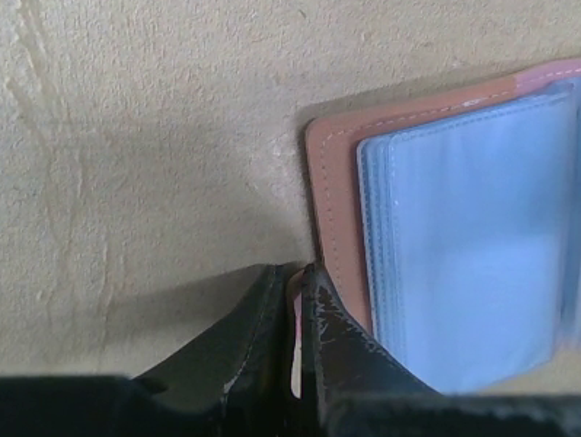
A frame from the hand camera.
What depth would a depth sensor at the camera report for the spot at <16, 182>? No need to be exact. 0.12 m
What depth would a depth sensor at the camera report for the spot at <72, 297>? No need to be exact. 0.14 m
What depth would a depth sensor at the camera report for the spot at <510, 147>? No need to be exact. 0.15 m
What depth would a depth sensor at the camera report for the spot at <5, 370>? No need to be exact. 0.14 m
